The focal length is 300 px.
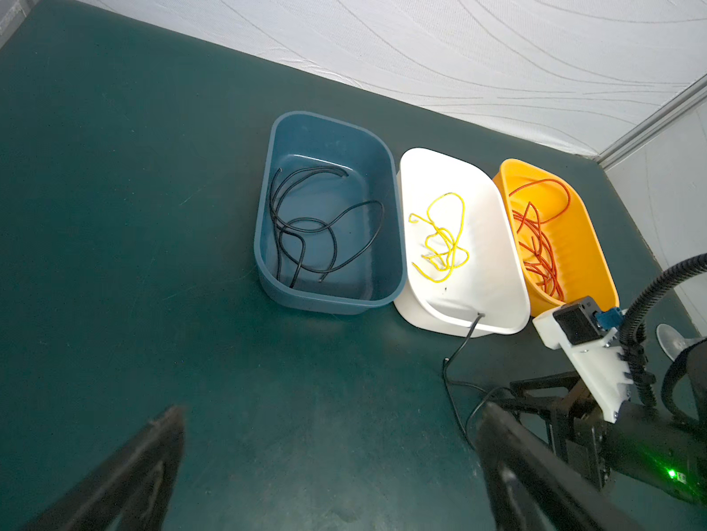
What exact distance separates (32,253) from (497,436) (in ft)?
1.28

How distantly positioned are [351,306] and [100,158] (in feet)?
1.09

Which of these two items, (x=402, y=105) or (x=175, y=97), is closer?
(x=175, y=97)

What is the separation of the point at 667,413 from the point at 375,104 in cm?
53.7

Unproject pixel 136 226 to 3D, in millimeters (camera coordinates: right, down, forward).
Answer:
(-238, -40, 304)

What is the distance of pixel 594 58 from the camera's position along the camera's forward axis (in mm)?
582

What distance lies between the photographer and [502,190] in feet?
1.54

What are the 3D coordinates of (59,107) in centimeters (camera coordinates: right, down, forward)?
(-36.1, -18.0, 32.7)

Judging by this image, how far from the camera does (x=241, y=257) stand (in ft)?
1.09

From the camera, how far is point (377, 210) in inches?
16.00

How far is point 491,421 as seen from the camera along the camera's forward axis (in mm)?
95

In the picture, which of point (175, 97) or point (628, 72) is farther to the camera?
point (628, 72)

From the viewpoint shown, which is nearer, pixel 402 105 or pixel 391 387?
pixel 391 387

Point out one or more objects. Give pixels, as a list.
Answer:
- yellow cable (442, 244)

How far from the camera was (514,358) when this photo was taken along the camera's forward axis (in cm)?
41.7

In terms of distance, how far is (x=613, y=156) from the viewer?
784 millimetres

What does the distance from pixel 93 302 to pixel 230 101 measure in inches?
12.59

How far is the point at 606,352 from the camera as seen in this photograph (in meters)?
0.27
